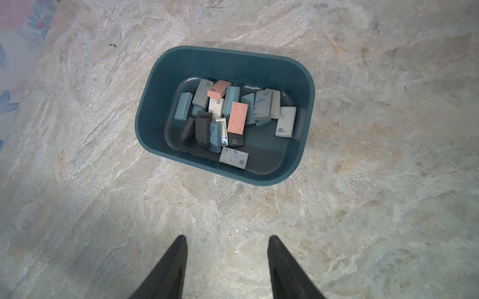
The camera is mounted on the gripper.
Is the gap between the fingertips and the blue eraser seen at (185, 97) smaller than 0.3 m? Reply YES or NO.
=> YES
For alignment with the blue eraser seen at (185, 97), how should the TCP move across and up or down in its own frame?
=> left 0.076 m, up 0.034 m
